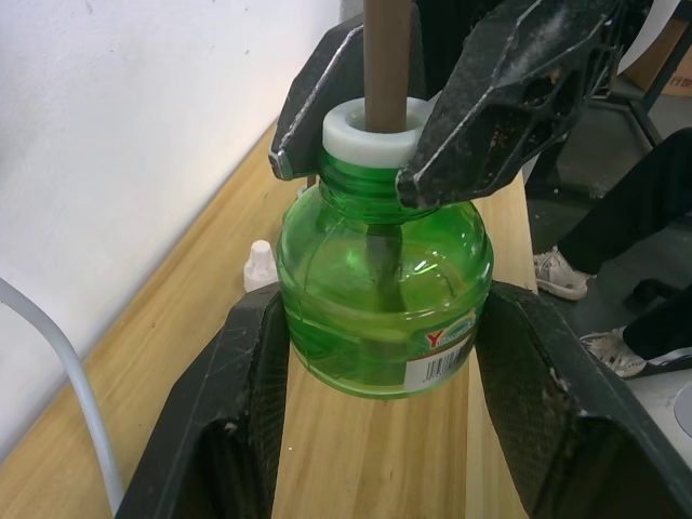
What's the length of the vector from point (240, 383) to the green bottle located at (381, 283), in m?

roughly 0.028 m

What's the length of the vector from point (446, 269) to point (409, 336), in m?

roughly 0.013 m

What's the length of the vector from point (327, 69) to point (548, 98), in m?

roughly 0.038 m

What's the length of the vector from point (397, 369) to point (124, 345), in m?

roughly 0.250 m

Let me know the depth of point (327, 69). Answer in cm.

roughly 7.7 cm

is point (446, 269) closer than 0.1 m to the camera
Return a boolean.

true

